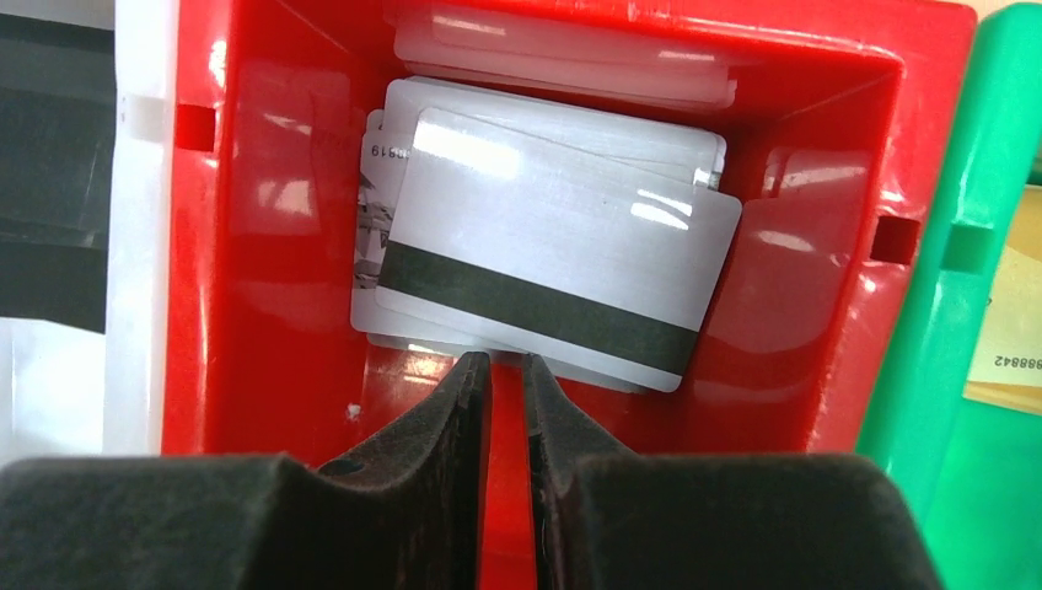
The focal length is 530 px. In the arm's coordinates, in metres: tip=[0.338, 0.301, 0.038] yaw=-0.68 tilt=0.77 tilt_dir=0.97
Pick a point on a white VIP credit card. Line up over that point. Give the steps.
White VIP credit card: pixel (554, 255)
Going straight down, the gripper lands at: (505, 365)
Offset right in the image ≈ 0.014 m
Offset up in the image ≈ 0.031 m
Image right, in the arm's axes = (cos(yaw), sin(yaw)) = (cos(-0.68), sin(-0.68)) = (0.778, -0.629)
Image up, in the arm's axes = (-sin(yaw), cos(yaw)) = (0.629, 0.778)
Move = offset right * image right + offset up * image up = 0.014 * (0.778, -0.629) + 0.031 * (0.629, 0.778) = (0.030, 0.015) m
New position = tip + move = (0.338, 0.301) + (0.030, 0.015) = (0.368, 0.316) m
Length of the move = sqrt(0.030^2 + 0.015^2) = 0.034 m
Already lined up (within 0.02 m)? 0.034 >= 0.02, so no
